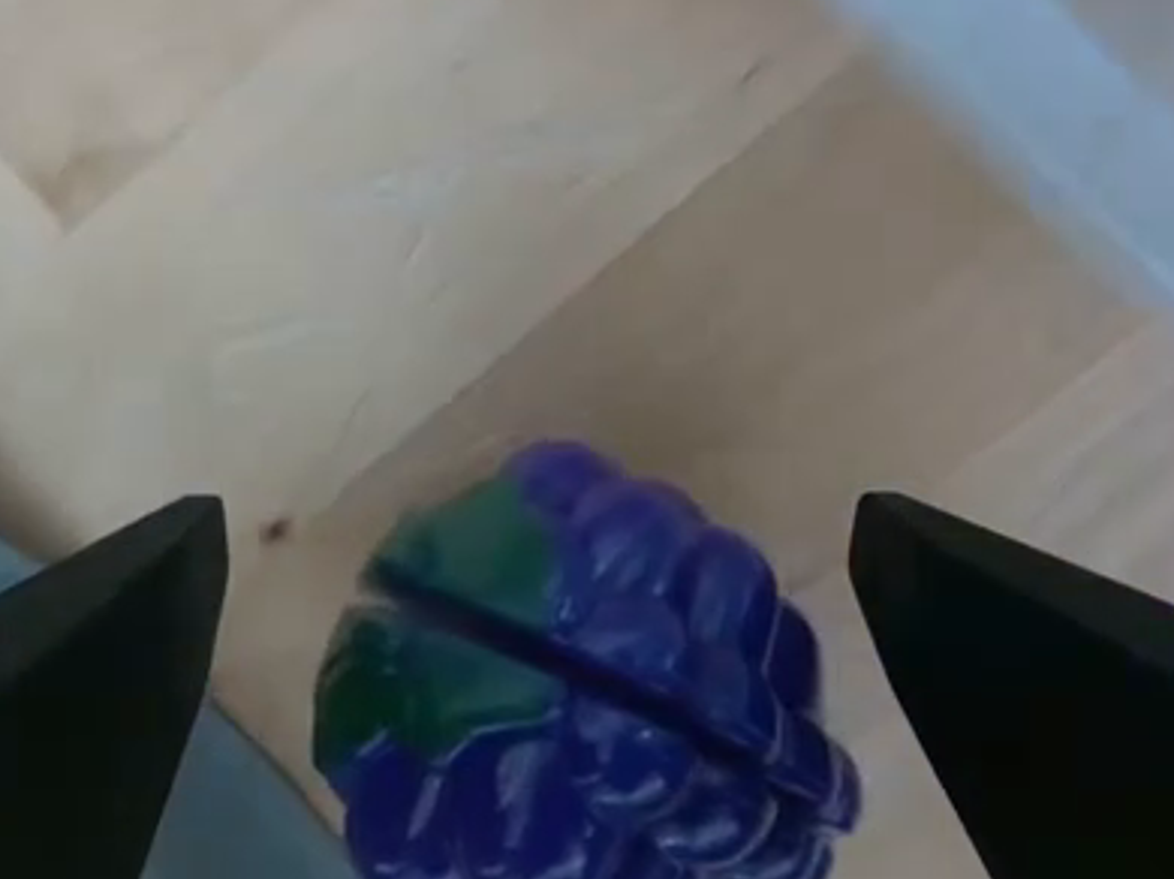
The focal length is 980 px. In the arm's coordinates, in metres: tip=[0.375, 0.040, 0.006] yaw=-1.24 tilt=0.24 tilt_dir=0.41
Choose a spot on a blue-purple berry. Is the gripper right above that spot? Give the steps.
Blue-purple berry: pixel (579, 702)
Going straight down, the gripper lands at: (549, 545)
Offset right in the picture ≈ 0.000 m
Offset up in the picture ≈ -0.005 m
Picture right, in the arm's axes = (cos(yaw), sin(yaw)) = (cos(-1.24), sin(-1.24)) = (0.325, -0.946)
Picture up, in the arm's axes = (-sin(yaw), cos(yaw)) = (0.946, 0.325)
Move = offset right * picture right + offset up * picture up = 0.000 * (0.325, -0.946) + (-0.005) * (0.946, 0.325) = (-0.005, -0.002) m
Target = tip + move = (0.375, 0.040) + (-0.005, -0.002) = (0.370, 0.038) m
Distance to move = sqrt((-0.005)^2 + (-0.002)^2) = 0.005 m
Lined up (within 0.02 m)? 0.005 < 0.02, so yes
